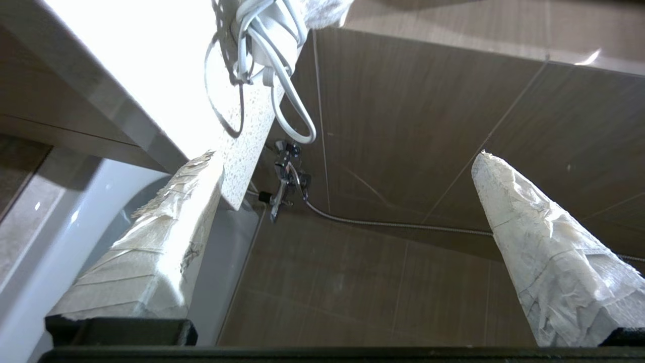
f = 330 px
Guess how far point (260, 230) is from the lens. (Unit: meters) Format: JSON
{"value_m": 1.180}
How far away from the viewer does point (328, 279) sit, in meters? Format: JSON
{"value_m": 1.110}
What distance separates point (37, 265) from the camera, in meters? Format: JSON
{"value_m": 0.394}
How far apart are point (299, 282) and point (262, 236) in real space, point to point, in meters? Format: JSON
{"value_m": 0.207}
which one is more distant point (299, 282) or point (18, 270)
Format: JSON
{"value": "point (299, 282)"}
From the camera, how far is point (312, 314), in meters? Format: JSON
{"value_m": 1.066}
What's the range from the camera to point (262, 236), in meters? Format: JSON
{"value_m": 1.172}
